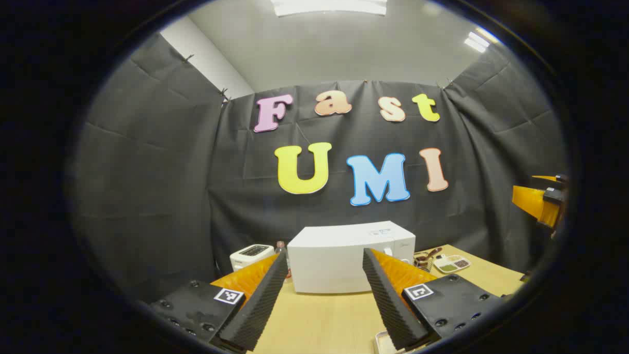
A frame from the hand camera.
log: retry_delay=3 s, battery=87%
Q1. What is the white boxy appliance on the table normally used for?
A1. It looks like a microwave oven, which is normally used for heating food.

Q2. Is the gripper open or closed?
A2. The gripper is open, with a clear gap between its two fingers.

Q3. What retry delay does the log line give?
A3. The log line gives a retry delay of 3 s.

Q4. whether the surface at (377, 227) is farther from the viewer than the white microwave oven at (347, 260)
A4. Yes

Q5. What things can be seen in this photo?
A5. There are colourful letters on a black curtain, a white boxy appliance and smaller items on a light wooden table, black and orange gripper fingers, and ceiling lights.

